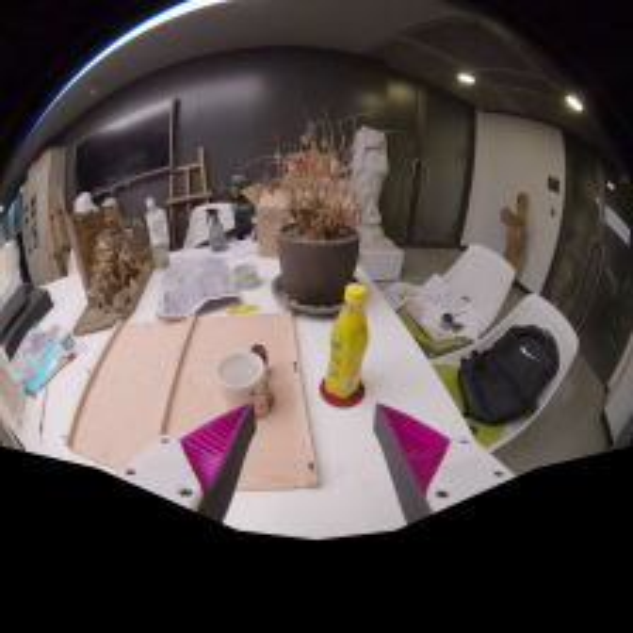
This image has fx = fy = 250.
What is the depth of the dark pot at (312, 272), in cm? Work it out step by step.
Real span ≈ 19.7 cm
Edge pixels: (279, 267), (353, 270)
Apparent span = √((353 − 279)² + (270 − 267)²) = 74 px
Depth = focal length × real span ÷ apparent span = 250 × 19.7 ÷ 74 = 66.6 cm
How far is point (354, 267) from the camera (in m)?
0.668
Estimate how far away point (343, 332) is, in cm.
37.0
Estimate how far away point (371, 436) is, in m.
0.393
